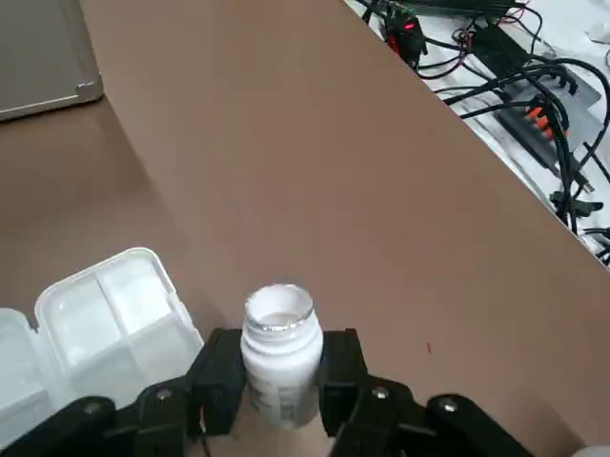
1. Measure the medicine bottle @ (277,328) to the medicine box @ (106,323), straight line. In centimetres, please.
16.0 centimetres
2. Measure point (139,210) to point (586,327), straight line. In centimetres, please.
39.8 centimetres
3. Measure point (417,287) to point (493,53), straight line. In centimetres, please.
39.2 centimetres
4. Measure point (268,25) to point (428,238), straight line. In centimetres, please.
30.7 centimetres
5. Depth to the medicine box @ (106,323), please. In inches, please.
8.8 inches
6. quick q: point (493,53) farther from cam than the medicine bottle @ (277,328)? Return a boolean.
true
